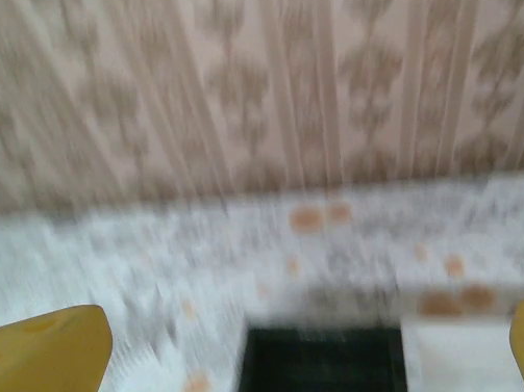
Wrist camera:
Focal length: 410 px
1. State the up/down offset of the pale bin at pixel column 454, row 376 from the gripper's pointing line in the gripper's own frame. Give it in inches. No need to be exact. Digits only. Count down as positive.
9
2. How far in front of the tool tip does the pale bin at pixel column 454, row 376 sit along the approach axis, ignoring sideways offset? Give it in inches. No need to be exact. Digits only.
7
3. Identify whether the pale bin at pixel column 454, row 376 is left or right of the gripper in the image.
right
